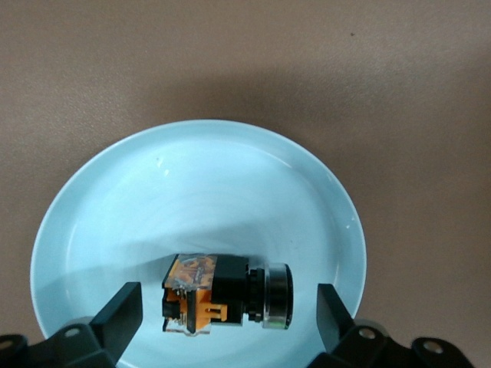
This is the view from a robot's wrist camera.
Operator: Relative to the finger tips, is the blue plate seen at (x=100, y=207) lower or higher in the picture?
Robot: Higher
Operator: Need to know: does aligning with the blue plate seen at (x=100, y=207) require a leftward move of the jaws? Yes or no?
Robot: Yes
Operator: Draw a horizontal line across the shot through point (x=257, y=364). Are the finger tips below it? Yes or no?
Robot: No
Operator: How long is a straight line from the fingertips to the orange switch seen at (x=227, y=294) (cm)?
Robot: 1.8 cm
